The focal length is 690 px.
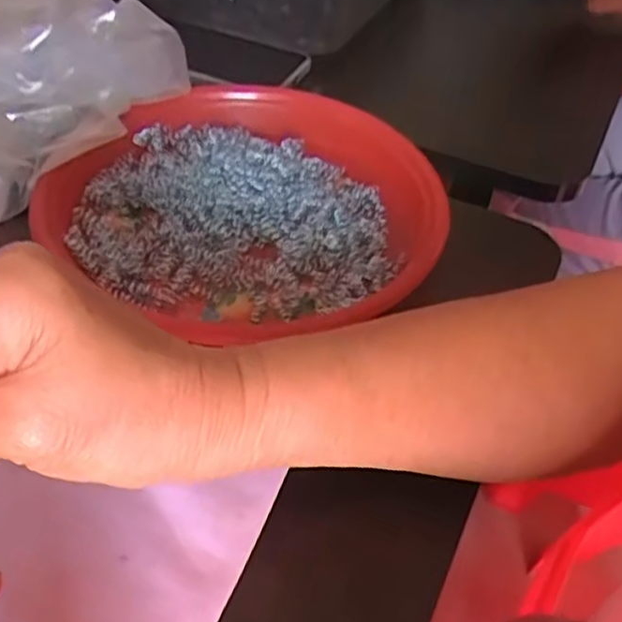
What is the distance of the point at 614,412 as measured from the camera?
11.38 inches

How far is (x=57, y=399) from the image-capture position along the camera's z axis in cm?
19.4

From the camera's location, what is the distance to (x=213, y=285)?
0.39 meters

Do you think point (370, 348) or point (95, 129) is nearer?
point (370, 348)

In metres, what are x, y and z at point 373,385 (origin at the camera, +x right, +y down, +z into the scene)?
(0.023, 0.028, 0.254)

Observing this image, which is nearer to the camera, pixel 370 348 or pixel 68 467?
pixel 68 467

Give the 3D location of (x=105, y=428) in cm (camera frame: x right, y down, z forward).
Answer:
(-6.1, 3.5, 20.2)

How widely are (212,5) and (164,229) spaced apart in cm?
25.7

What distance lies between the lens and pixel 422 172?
0.45 meters

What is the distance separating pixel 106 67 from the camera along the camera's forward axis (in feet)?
1.32

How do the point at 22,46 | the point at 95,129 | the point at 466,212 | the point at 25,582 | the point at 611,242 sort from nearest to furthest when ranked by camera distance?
the point at 25,582, the point at 22,46, the point at 95,129, the point at 466,212, the point at 611,242

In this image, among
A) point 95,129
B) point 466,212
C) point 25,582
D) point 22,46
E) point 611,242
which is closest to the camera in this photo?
point 25,582

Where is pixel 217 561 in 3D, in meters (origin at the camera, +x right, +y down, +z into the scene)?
(-0.039, 0.104, 0.278)

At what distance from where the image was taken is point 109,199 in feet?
1.42

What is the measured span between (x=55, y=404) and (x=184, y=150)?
0.31 m

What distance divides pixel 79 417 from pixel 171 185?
0.26m

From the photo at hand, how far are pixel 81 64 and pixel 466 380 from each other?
0.902ft

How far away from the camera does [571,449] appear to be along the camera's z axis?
28.8 centimetres

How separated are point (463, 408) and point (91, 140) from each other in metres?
0.29

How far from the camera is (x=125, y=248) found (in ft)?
1.31

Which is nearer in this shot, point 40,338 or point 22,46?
point 40,338

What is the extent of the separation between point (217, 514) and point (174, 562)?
0.091 ft

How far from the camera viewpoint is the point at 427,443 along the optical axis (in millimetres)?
271
